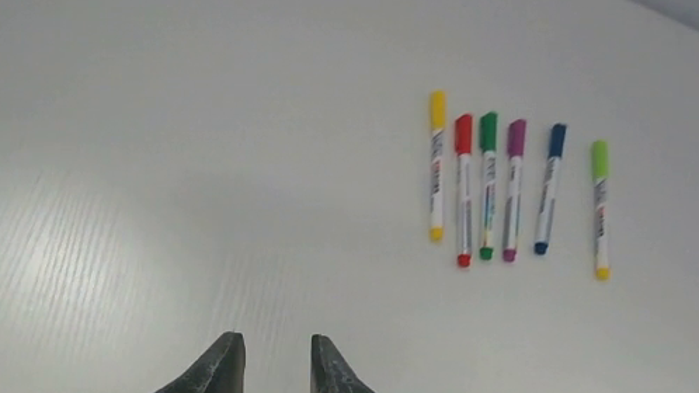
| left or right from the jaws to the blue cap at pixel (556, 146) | Right |
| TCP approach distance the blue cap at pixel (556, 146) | 33.3 centimeters |
